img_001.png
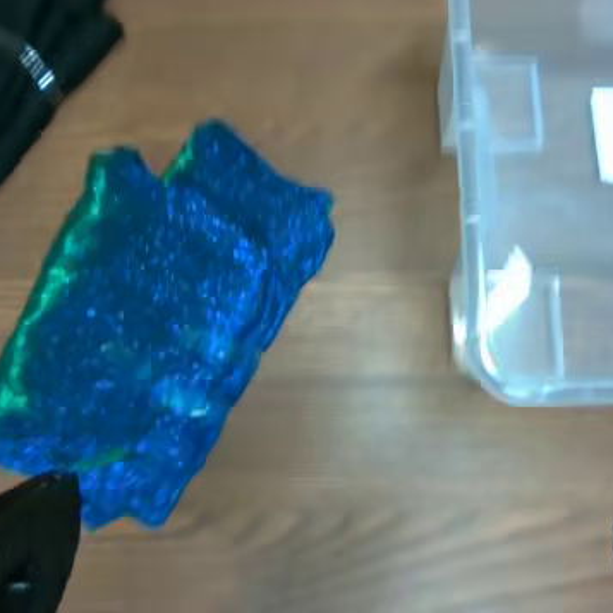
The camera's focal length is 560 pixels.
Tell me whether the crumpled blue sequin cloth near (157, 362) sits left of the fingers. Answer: Yes
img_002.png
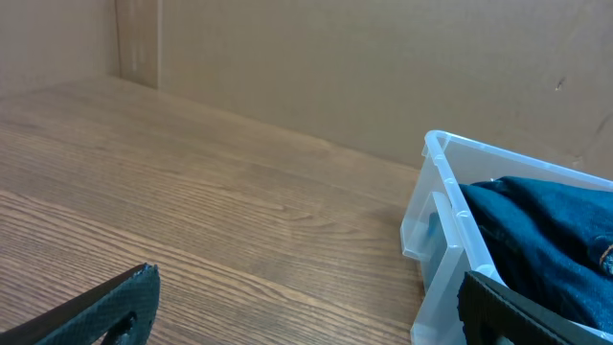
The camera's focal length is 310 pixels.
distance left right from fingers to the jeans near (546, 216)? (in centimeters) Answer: Right: 21.4cm
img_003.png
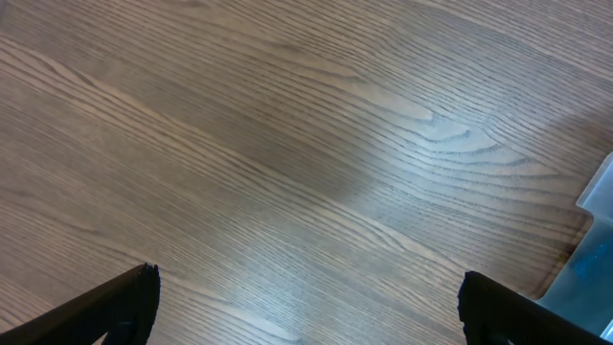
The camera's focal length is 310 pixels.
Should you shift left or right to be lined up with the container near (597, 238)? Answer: Right
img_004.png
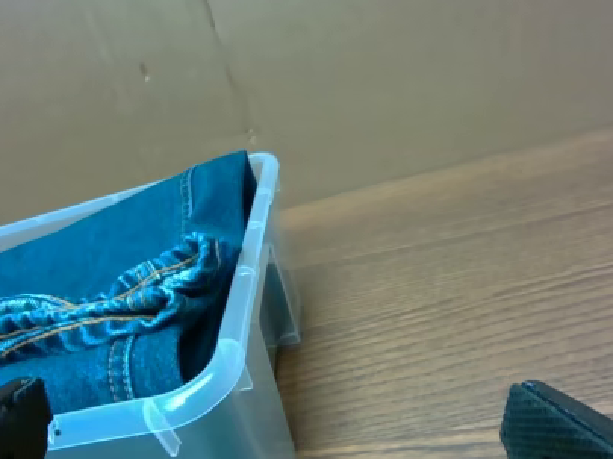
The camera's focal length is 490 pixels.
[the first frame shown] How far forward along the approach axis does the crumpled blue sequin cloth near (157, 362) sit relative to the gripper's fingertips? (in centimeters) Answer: ~21.1cm
